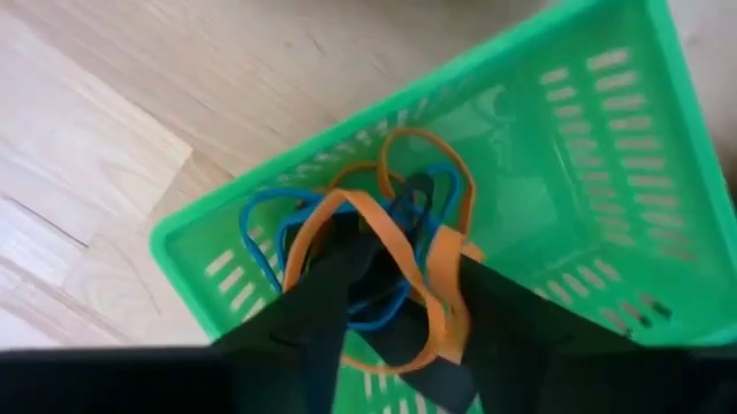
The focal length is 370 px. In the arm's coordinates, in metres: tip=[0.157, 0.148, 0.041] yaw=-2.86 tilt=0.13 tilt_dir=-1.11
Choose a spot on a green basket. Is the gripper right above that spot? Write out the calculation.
Green basket: pixel (599, 150)
Where the gripper would land: (394, 217)
Gap right in the image ≈ 0.074 m
Gap up in the image ≈ 0.032 m
Image right, in the arm's axes = (cos(yaw), sin(yaw)) = (cos(-2.86), sin(-2.86)) = (-0.961, -0.278)
Image up, in the arm's axes = (-sin(yaw), cos(yaw)) = (0.278, -0.961)
Move = gap right · image right + gap up · image up = 0.074 · (-0.961, -0.278) + 0.032 · (0.278, -0.961) = (-0.062, -0.051) m
Goal = tip + move = (0.157, 0.148) + (-0.062, -0.051) = (0.095, 0.097) m
Distance to move = √((-0.062)² + (-0.051)²) = 0.080 m
Lined up (within 0.02 m)? 0.080 ≥ 0.02, so no
